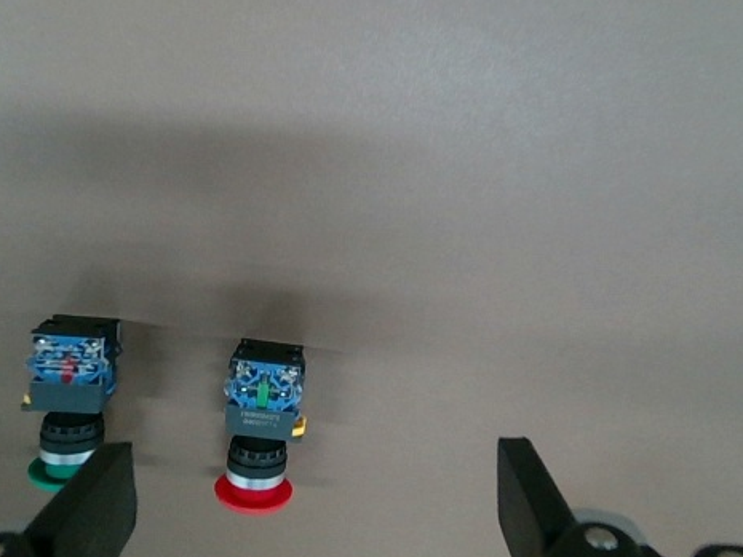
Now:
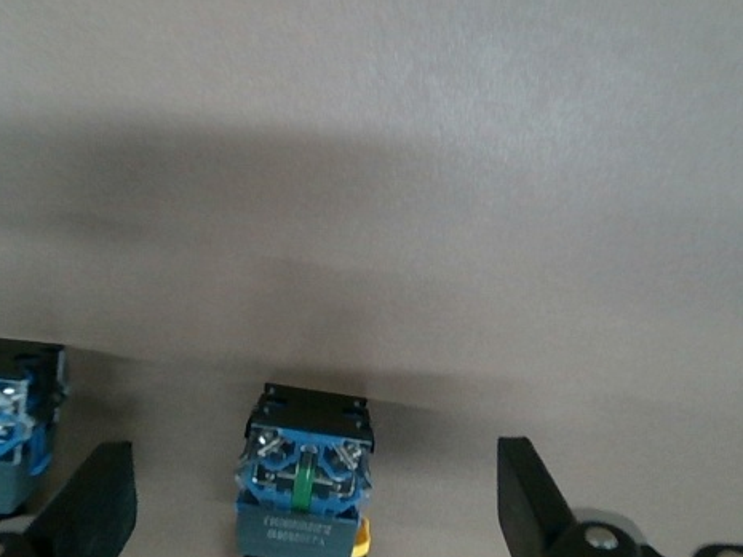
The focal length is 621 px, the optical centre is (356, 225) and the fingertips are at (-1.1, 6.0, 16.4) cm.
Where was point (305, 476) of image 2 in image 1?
[264, 388]
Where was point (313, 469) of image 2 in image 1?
[268, 384]
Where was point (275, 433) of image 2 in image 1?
[246, 363]
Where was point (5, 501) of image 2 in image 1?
[95, 407]
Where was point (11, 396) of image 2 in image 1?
[95, 347]
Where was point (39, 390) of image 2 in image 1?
[109, 344]
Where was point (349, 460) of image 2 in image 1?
[289, 378]
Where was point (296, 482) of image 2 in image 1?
[259, 392]
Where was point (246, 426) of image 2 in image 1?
[230, 359]
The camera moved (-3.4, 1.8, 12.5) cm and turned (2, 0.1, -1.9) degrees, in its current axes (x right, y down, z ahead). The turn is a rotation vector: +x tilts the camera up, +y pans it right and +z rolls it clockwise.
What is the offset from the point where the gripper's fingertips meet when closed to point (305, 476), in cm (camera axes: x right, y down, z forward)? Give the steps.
Match in image 1: (264, 388)
Lens distortion: small
Corrected for the turn = (264, 388) rotated by (-2, -0.1, 1.9) degrees = (256, 408)
Shift in y = 408 - 476 = -68 px
Pixels from centre = 408 - 225 = 183 px
Depth = (focal length * move down - pixels from centre * move ahead) / shift = (621 * 1.8 - 183 * 12.5) / (-68) = (1117.8 - 2287.5) / (-68) = -1169.7 / (-68) = 17.2 cm
Right of the camera = (x - centre x) * depth / focal length = (305 - 356) * 17.2 / 621 = -1.4 cm
Down from the camera = (y - centre y) * depth / focal length = (476 - 225) * 17.2 / 621 = 7.0 cm
Offset = (right, down, depth) - fingertips = (-1.4, 7.0, 17.2) - (-1.1, 6.0, 16.4) = (-0.3, 1.0, 0.8) cm
Is that point where the fingertips would close? maybe
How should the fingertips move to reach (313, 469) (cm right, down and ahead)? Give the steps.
Match in image 1: (268, 384)
Lens distortion: small
Corrected for the turn = (268, 384) rotated by (-2, -0.1, 1.9) degrees = (260, 404)
Shift in y = 404 - 469 = -65 px
Pixels from centre = 404 - 225 = 179 px
Depth = (focal length * move down - pixels from centre * move ahead) / shift = (621 * 1.8 - 179 * 12.5) / (-65) = (1117.8 - 2237.5) / (-65) = -1119.7 / (-65) = 17.2 cm
Right of the camera = (x - centre x) * depth / focal length = (313 - 356) * 17.2 / 621 = -1.2 cm
Down from the camera = (y - centre y) * depth / focal length = (469 - 225) * 17.2 / 621 = 6.8 cm
Offset = (right, down, depth) - fingertips = (-1.2, 6.8, 17.2) - (-1.1, 6.0, 16.4) = (-0.1, 0.8, 0.8) cm
Is that point where the fingertips would close? maybe
